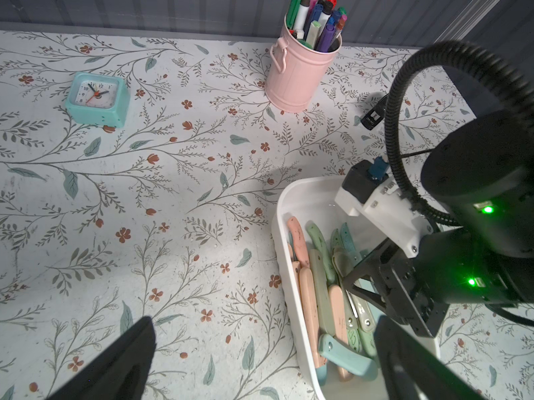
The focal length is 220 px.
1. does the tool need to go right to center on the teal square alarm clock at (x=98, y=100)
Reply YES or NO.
NO
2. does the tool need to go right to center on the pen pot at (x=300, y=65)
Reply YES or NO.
YES
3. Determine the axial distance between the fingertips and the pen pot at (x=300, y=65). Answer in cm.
About 32.6 centimetres
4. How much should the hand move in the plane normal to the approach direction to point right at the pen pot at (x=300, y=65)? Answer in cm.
5.6 centimetres right, then 10.5 centimetres up
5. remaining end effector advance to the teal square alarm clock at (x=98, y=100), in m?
About 0.262 metres
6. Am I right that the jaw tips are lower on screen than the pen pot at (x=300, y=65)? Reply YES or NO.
YES
